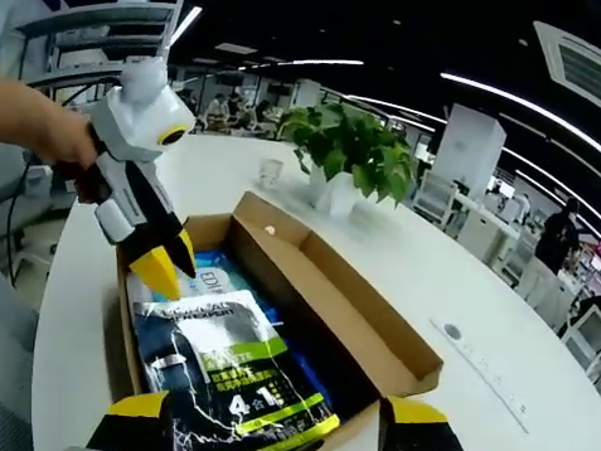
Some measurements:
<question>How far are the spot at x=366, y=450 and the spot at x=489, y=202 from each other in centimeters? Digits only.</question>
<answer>560.2</answer>
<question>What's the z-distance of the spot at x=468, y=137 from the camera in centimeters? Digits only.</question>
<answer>447.6</answer>
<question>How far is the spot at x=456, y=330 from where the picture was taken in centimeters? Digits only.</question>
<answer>40.4</answer>
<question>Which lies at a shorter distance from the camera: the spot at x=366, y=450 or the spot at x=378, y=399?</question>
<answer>spot at x=378, y=399</answer>
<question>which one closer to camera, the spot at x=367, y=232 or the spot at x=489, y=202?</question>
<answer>spot at x=367, y=232</answer>
